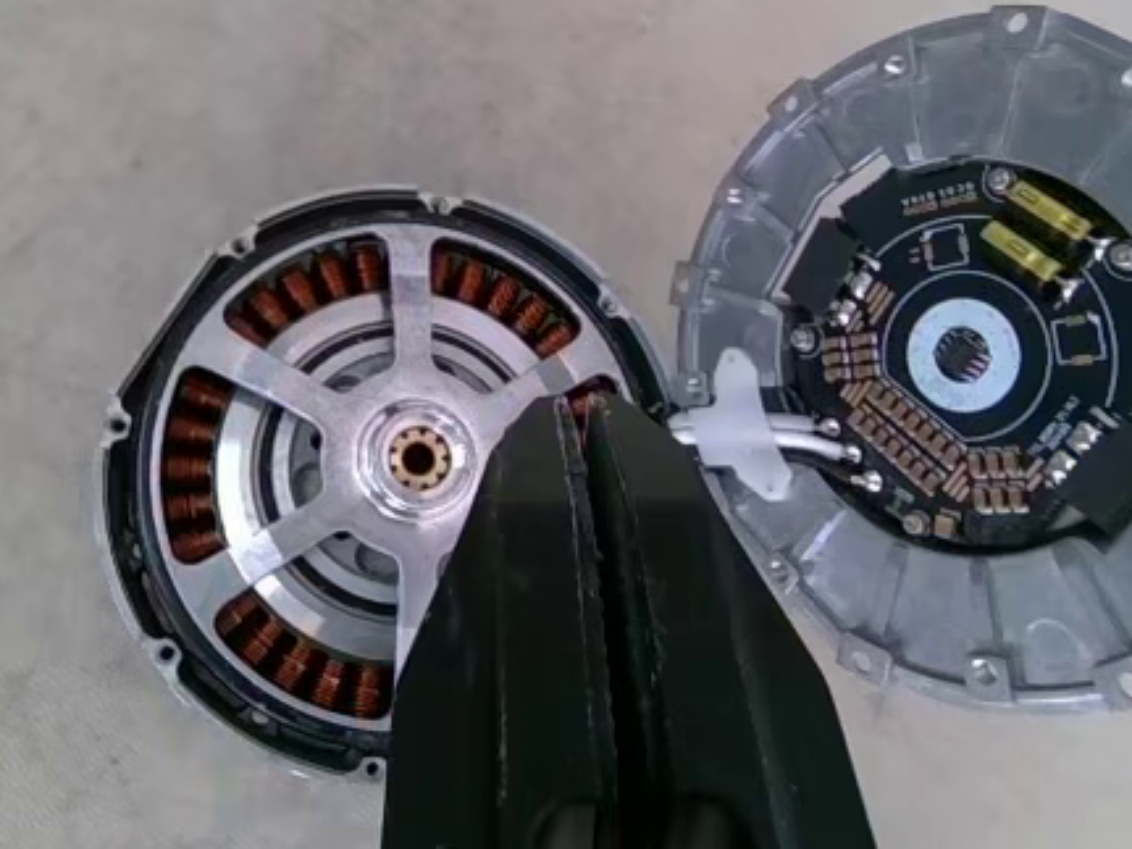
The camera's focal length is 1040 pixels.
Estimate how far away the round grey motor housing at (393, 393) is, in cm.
15.5
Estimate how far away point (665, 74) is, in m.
0.243
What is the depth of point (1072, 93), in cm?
12.9
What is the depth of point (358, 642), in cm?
15.1
